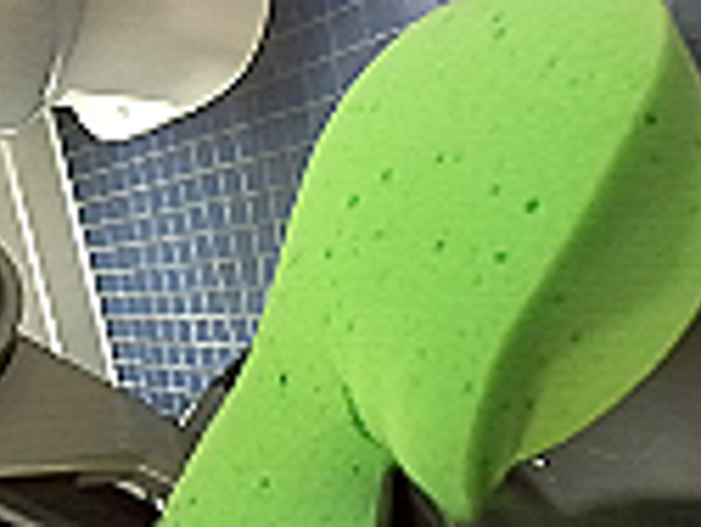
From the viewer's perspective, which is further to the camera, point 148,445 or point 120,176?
point 120,176

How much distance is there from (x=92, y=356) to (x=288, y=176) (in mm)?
708

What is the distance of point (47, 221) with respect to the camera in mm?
1053

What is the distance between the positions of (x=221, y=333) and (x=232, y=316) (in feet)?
0.170

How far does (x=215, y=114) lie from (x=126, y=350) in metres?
0.606

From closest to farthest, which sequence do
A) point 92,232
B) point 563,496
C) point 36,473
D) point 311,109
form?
point 36,473 → point 563,496 → point 311,109 → point 92,232

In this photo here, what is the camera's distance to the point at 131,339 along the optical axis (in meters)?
1.082

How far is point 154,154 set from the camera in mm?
911

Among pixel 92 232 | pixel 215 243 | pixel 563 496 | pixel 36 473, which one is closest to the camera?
pixel 36 473

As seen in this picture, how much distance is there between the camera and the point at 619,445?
269mm

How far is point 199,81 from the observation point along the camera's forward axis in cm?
72.6

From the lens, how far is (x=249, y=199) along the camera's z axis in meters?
0.802

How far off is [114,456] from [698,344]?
0.296m

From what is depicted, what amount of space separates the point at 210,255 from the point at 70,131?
47.6cm

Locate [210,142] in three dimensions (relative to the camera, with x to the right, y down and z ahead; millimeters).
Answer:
(-236, -203, 824)

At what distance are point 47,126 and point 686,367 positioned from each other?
122.3 centimetres

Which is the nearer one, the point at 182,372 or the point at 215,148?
the point at 215,148

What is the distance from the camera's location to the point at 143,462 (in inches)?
9.97

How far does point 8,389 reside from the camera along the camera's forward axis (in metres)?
0.232

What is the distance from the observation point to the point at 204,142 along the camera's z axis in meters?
0.833

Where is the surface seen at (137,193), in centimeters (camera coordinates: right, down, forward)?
(-42.1, -13.9, 96.3)

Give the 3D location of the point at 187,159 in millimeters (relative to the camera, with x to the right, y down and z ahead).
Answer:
(-287, -183, 863)

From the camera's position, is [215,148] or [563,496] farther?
[215,148]
